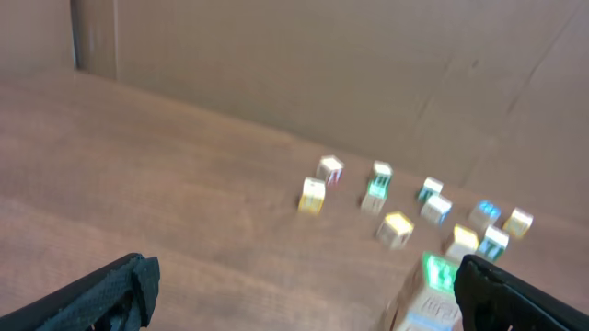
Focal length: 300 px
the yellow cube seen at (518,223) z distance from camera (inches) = 19.4
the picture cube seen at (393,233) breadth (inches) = 1.5
